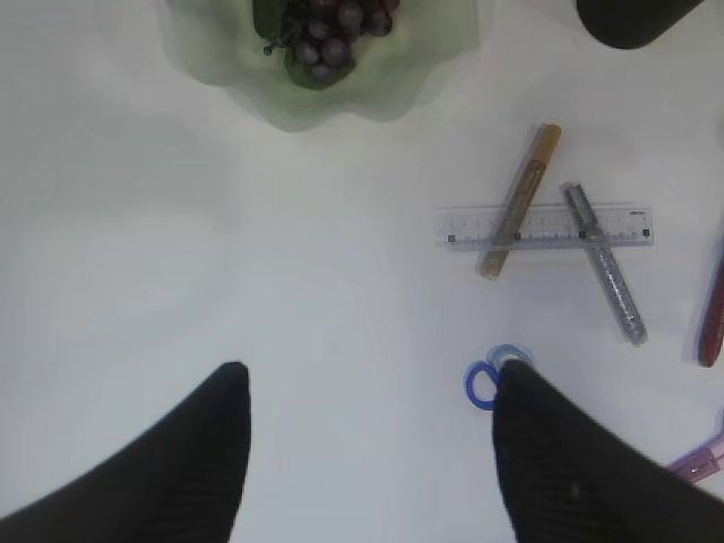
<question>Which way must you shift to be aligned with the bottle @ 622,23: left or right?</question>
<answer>right</answer>
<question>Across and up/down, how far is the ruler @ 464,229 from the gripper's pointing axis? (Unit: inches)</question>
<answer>right by 2.9 and down by 2.5</answer>
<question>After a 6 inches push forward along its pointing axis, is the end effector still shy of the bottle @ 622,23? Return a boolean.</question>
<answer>true</answer>
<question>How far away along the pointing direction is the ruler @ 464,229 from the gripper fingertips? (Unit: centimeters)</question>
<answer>30.6</answer>
